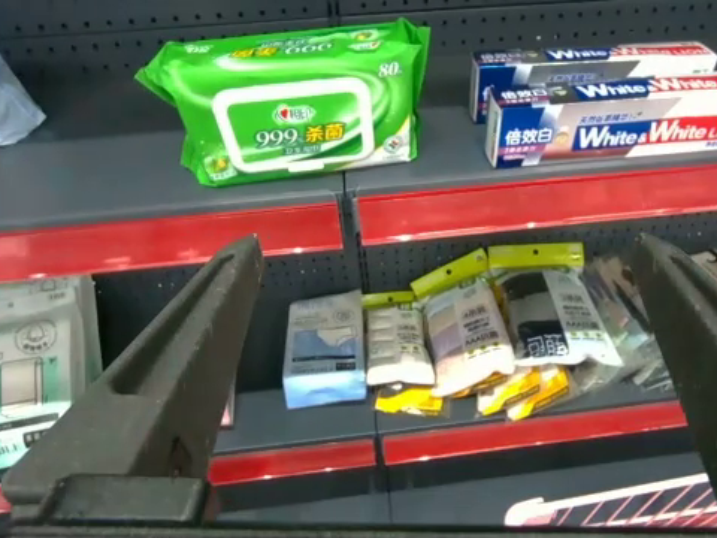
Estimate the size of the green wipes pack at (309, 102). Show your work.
Real size ≈ 18.9 cm
Edge pixels: (179, 115), (420, 92)
Size in the image = √((420 - 179)² + (115 - 92)²) = 242 px
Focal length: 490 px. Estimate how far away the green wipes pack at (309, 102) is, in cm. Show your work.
Depth = focal length · real size / size in the image = 490 · 18.9 / 242 = 38.3 cm
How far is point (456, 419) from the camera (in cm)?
76.9
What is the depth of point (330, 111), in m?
0.384
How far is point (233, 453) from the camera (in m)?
0.710
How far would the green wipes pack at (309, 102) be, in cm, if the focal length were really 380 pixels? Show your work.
Depth = focal length · real size / size in the image = 380 · 18.9 / 242 = 29.7 cm
